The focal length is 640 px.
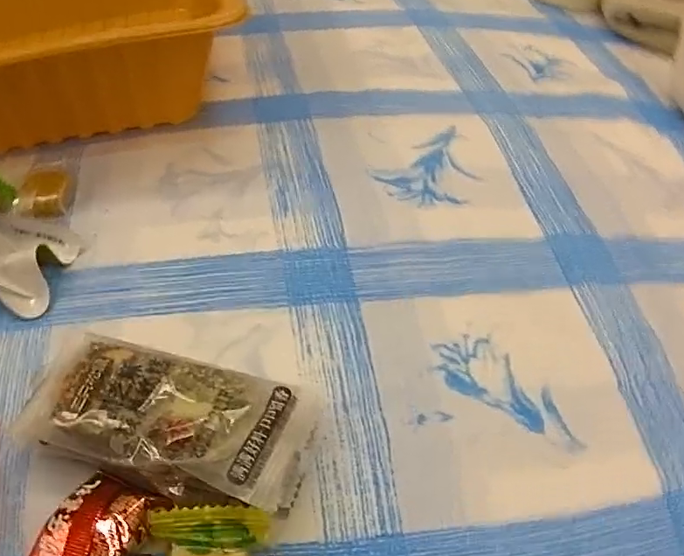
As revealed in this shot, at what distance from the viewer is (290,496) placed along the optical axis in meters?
0.167

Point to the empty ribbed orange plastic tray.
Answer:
[24,47]

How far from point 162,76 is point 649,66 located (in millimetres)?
334

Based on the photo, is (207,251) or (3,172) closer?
(207,251)

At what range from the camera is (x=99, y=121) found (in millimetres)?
299

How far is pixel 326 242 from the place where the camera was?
0.257 meters

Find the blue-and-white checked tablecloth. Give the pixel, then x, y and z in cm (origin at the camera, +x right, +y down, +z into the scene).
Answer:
(514, 353), at (6.0, 2.4, 22.2)

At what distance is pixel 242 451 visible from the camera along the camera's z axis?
0.167 m

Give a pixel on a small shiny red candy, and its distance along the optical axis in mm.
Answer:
(86,537), 149 mm

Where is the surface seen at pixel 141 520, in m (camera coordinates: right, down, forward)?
(-0.052, 0.063, 0.157)

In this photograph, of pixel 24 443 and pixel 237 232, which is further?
pixel 237 232

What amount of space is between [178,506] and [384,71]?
0.913 feet

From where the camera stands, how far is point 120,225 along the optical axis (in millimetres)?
260

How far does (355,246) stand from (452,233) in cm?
4.1

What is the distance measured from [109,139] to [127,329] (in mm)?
129

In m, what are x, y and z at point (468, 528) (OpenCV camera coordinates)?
(0.038, 0.069, 0.176)

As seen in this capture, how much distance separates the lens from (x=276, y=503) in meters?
0.161

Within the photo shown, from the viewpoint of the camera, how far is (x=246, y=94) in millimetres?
338

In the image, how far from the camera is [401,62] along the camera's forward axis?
373mm

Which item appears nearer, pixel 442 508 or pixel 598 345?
pixel 442 508
